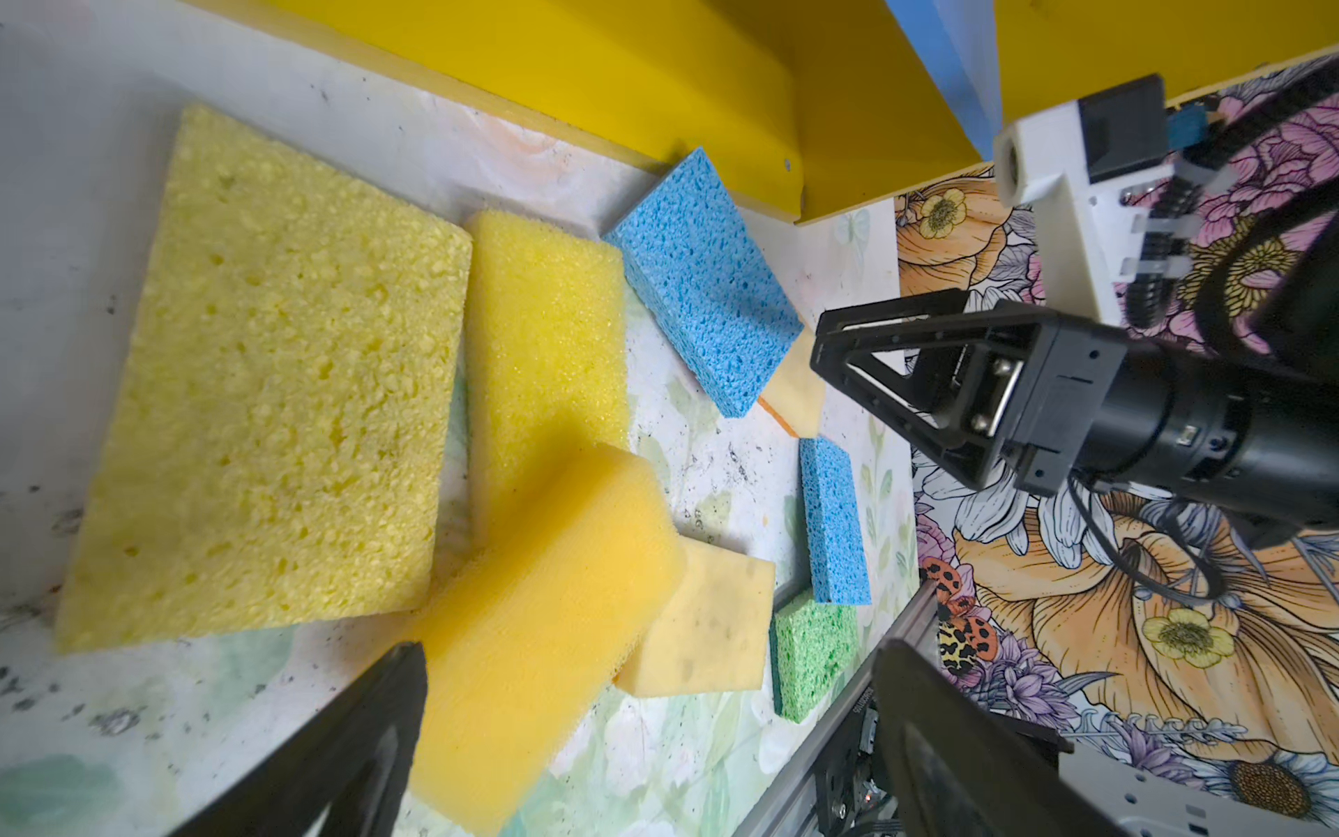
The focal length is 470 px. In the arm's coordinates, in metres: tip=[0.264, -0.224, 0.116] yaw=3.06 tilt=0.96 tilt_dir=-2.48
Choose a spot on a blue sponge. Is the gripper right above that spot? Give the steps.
Blue sponge: pixel (699, 274)
Where the gripper would land: (480, 605)
Offset right in the image ≈ 0.125 m
Offset up in the image ≈ 0.136 m
Image right, in the arm's axes = (cos(yaw), sin(yaw)) = (cos(3.06), sin(3.06)) = (-0.997, 0.082)
Image up, in the arm's axes = (-sin(yaw), cos(yaw)) = (-0.082, -0.997)
Move = offset right × image right + offset up × image up = 0.125 × (-0.997, 0.082) + 0.136 × (-0.082, -0.997) = (-0.136, -0.125) m
Target = tip + move = (0.264, -0.224) + (-0.136, -0.125) = (0.128, -0.349) m
Distance to move = √((-0.136)² + (-0.125)²) = 0.185 m
Lined up (within 0.02 m)? 0.185 ≥ 0.02, so no
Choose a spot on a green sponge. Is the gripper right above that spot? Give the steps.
Green sponge: pixel (811, 629)
Where the gripper would land: (480, 605)
Offset right in the image ≈ 0.271 m
Offset up in the image ≈ -0.074 m
Image right, in the arm's axes = (cos(yaw), sin(yaw)) = (cos(3.06), sin(3.06)) = (-0.997, 0.082)
Image up, in the arm's axes = (-sin(yaw), cos(yaw)) = (-0.082, -0.997)
Move = offset right × image right + offset up × image up = 0.271 × (-0.997, 0.082) + (-0.074) × (-0.082, -0.997) = (-0.264, 0.096) m
Target = tip + move = (0.264, -0.224) + (-0.264, 0.096) = (0.000, -0.128) m
Distance to move = √((-0.264)² + 0.096²) = 0.281 m
Lined up (within 0.02 m)? 0.281 ≥ 0.02, so no
